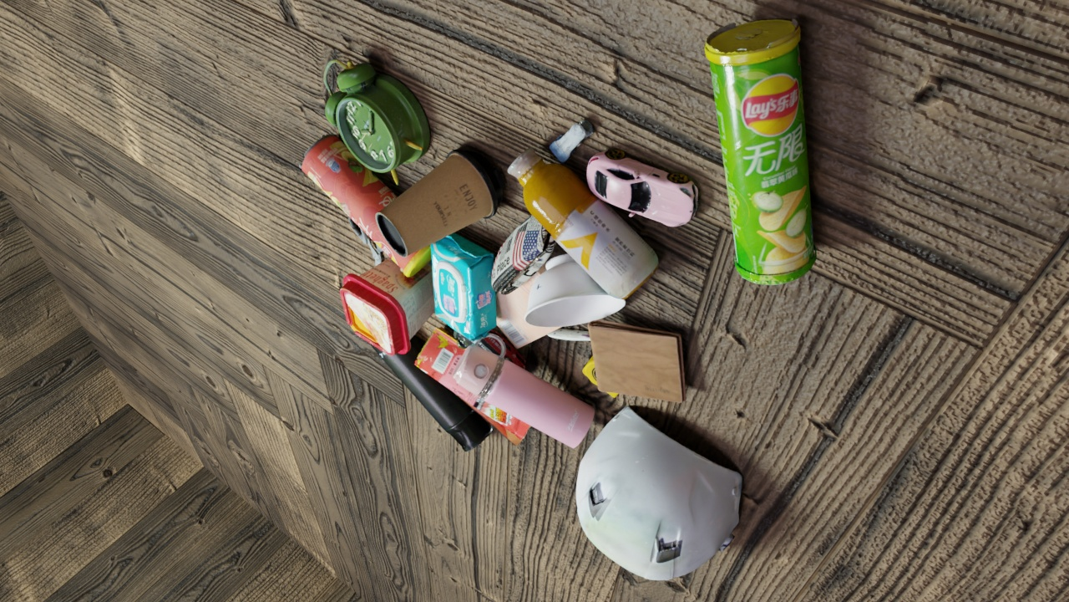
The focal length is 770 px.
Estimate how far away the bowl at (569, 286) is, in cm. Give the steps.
Edges: (527, 303), (626, 303)
True size parallel to the image plane ≈ 11.5 cm
Size in the image = 626 − 527 = 99 px
Distance = focal length × true size / size in the image = 770 × 11.5 / 99 = 89.4 cm
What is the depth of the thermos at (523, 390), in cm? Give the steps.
Edges: (457, 363), (588, 431)
True size parallel to the image plane ≈ 20.5 cm
Size in the image = √((588 − 457)² + (431 − 363)²) = 148 px
Distance = focal length × true size / size in the image = 770 × 20.5 / 148 = 106.7 cm
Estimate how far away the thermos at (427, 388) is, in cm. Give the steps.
Edges: (405, 353), (479, 444)
True size parallel to the image plane ≈ 19.7 cm
Size in the image = √((479 − 405)² + (444 − 353)²) = 117 px
Distance = focal length × true size / size in the image = 770 × 19.7 / 117 = 129.6 cm
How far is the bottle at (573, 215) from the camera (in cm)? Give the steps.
Edges: (518, 156), (644, 282)
True size parallel to the image plane ≈ 19.2 cm
Size in the image = √((644 − 518)² + (282 − 156)²) = 178 px
Distance = focal length × true size / size in the image = 770 × 19.2 / 178 = 83.1 cm
